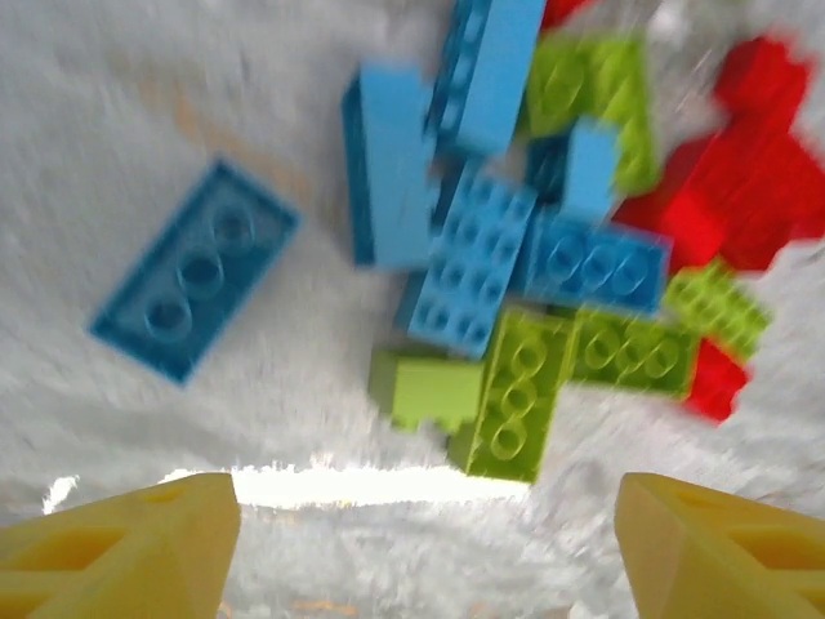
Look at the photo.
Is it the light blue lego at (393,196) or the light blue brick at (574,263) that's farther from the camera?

the light blue brick

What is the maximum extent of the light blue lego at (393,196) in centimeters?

6.3 centimeters

